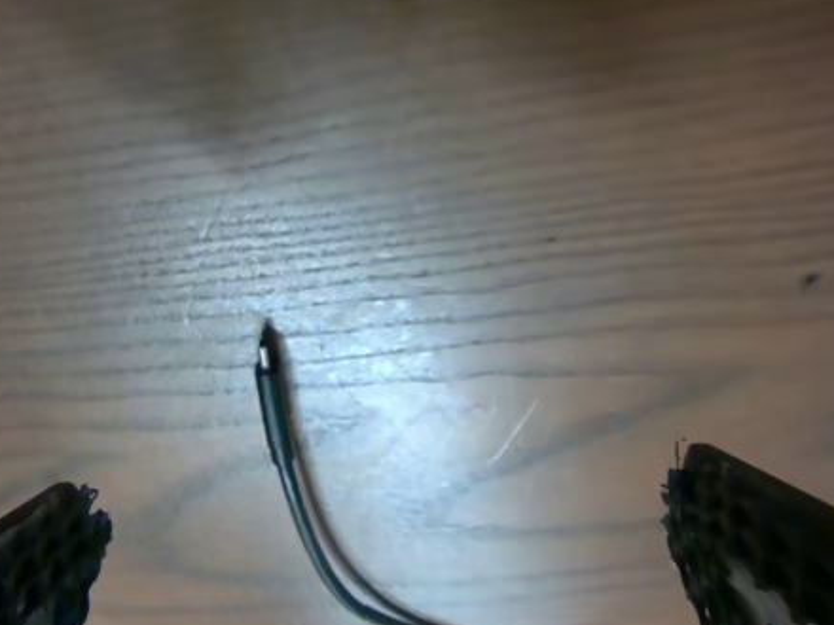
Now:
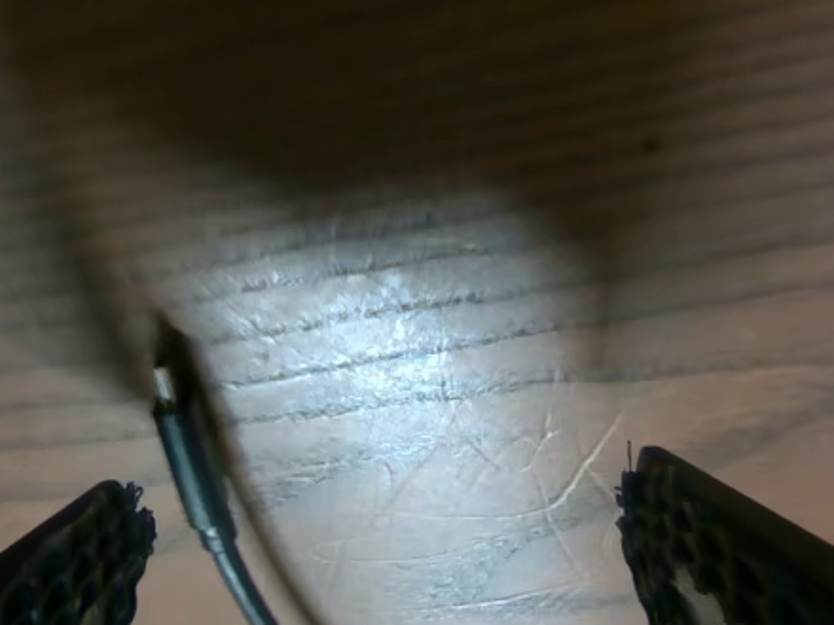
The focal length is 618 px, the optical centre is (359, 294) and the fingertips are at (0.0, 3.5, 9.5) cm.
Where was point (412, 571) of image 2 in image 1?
[398, 499]
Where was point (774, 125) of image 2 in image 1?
[619, 233]
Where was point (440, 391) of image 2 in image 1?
[425, 375]
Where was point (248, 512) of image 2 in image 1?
[297, 450]
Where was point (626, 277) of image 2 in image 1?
[536, 312]
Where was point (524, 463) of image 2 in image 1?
[474, 427]
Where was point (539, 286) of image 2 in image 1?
[486, 315]
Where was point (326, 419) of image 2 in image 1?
[354, 389]
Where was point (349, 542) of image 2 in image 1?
[359, 475]
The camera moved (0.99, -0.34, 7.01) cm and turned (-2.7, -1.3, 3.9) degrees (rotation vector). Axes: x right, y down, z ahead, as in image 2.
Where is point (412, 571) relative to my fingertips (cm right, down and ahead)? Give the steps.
Same point in image 1: (398, 499)
Lens distortion: small
Without the rotation = (398, 499) rotated by (2.7, 1.3, -3.9) degrees = (424, 464)
Shift in y = 464 − 571 = -107 px
Pixels from centre = 464 − 294 = 170 px
Depth = (focal length × move down − pixels from centre × move ahead) ÷ shift = (618 × (-0.34) − 170 × 7.01) ÷ (-107) = (-210.12 − 1191.7) ÷ (-107) = -1401.82 ÷ (-107) = 13.1 cm
Right of the camera = (x − centre x) × depth ÷ focal length = (412 − 359) × 13.1 ÷ 618 = 1.1 cm
Down from the camera = (y − centre y) × depth ÷ focal length = (571 − 294) × 13.1 ÷ 618 = 5.9 cm
From the fingertips = (right, down, depth) − fingertips = (1.1, 5.9, 13.1) − (0.0, 3.5, 9.5) = (1.1, 2.4, 3.6) cm
Between the fingers? no
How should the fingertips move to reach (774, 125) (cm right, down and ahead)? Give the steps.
Same point in image 1: (619, 233)
Lens distortion: small
Without the rotation = (619, 233) rotated by (2.7, 1.3, -3.9) degrees = (632, 184)
Shift in x = 632 − 774 = -142 px
Pixels from centre = 632 − 359 = 273 px
Depth = (focal length × move right − pixels from centre × move ahead) ÷ shift = (618 × 0.99 − 273 × 7.01) ÷ (-142) = (611.82 − 1913.73) ÷ (-142) = -1301.91 ÷ (-142) = 9.2 cm
Right of the camera = (x − centre x) × depth ÷ focal length = (774 − 359) × 9.2 ÷ 618 = 6.2 cm
Down from the camera = (y − centre y) × depth ÷ focal length = (125 − 294) × 9.2 ÷ 618 = -2.5 cm
From the fingertips = (right, down, depth) − fingertips = (6.2, -2.5, 9.2) − (0.0, 3.5, 9.5) = (6.2, -6.0, -0.3) cm
Between the fingers? no
